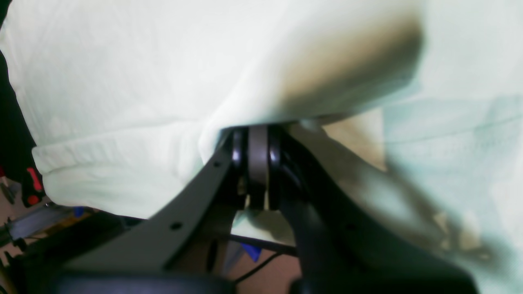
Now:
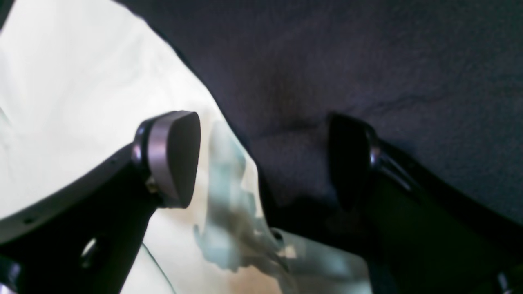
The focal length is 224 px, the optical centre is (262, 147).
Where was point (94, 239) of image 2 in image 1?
on the gripper
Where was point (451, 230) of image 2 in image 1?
on the gripper
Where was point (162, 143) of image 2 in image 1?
moved
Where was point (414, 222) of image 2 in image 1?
on the gripper
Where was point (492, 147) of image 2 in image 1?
out of view
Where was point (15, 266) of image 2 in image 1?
on the gripper
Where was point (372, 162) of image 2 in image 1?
on the gripper
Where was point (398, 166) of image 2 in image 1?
on the gripper
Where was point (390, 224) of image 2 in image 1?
on the gripper
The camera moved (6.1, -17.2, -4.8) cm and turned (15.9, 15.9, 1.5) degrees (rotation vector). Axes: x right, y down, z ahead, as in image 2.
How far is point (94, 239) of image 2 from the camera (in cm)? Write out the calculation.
In image 1: it moves with the camera, so can't triangulate
Depth ≈ 5.8 cm
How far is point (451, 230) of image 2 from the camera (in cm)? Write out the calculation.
In image 1: it moves with the camera, so can't triangulate
Depth ≈ 5.0 cm
